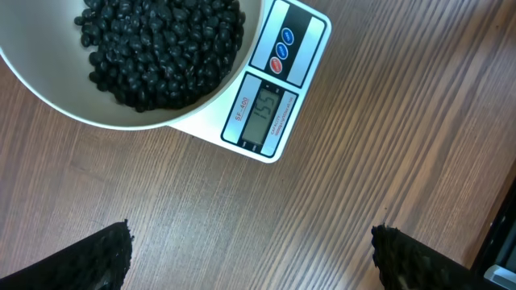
(1) How far is the bowl near (43, 52) laterally from where the fingertips are? Round it. Tell me briefly.
Solution: Estimate: 15 cm left.
(2) To aim straight at the bowl near (43, 52), how far up or down in the end effector's frame should the gripper travel? Round it. Answer in a sentence.
Solution: Go 5 cm up.
(3) fingers to the scale near (246, 122) how far
Round it. Tell me briefly.
Solution: Looks like 17 cm.
(4) Robot self-check: advance 5 cm in gripper direction; still short of the bowl near (43, 52)? Reply YES or NO.
Solution: YES
